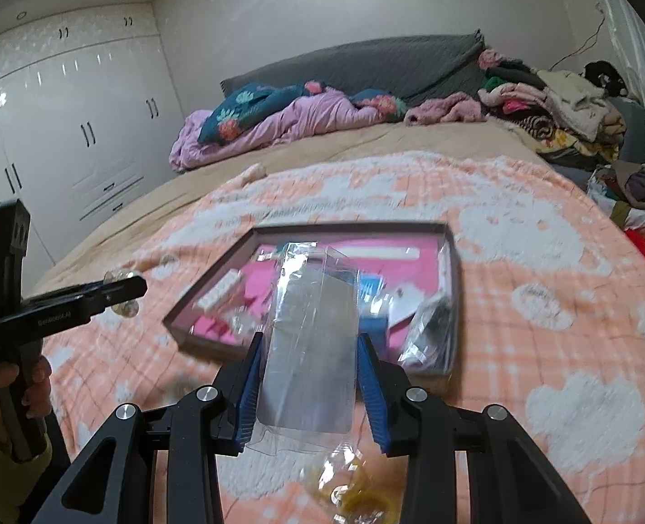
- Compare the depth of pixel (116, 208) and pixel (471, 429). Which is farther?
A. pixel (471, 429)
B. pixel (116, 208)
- B.
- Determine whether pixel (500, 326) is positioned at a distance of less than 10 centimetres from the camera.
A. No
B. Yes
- A.
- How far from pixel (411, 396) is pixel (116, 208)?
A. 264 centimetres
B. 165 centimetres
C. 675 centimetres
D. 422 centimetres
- A.
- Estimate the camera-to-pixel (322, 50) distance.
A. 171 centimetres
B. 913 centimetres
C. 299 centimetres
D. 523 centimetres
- A.
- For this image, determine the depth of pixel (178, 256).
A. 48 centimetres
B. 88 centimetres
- A.
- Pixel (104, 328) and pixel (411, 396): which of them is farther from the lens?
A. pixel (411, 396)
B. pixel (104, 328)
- B.
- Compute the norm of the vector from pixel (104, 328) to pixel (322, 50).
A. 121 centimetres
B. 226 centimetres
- B.
